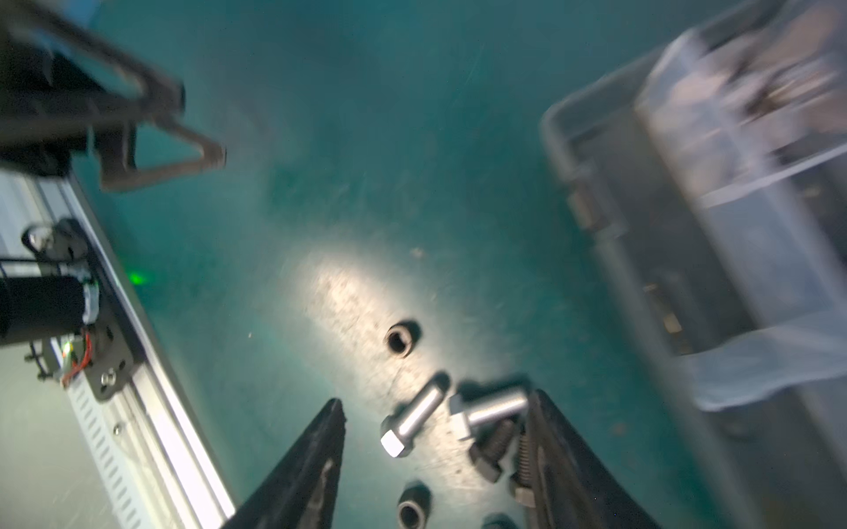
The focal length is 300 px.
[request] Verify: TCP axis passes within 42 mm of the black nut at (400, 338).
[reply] No.
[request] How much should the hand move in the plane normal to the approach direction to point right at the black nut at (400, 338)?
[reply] Left: 18 mm; down: 63 mm.
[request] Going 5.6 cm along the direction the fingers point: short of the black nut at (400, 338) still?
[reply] Yes.
